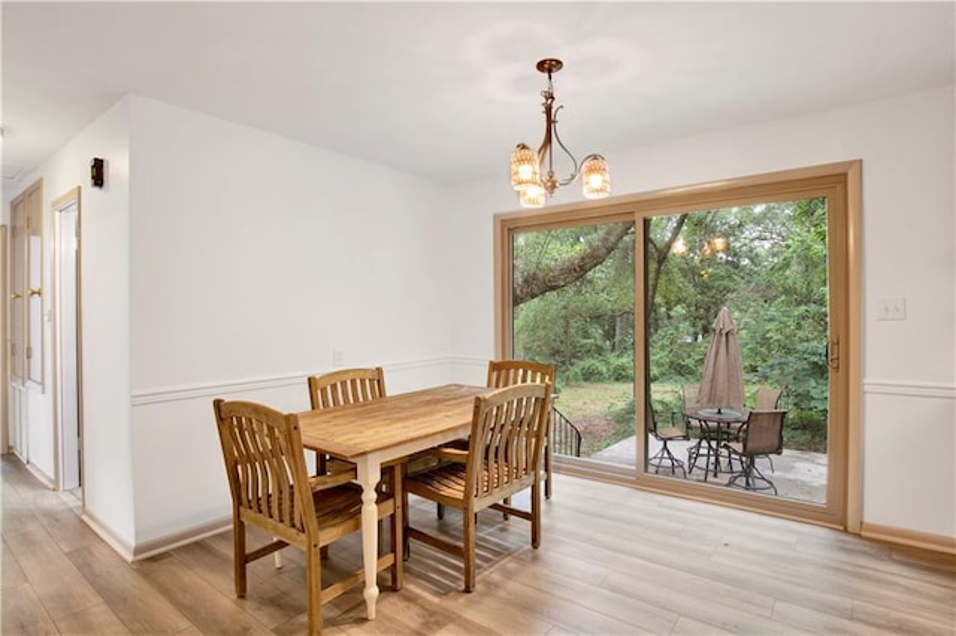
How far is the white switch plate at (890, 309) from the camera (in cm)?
273.0
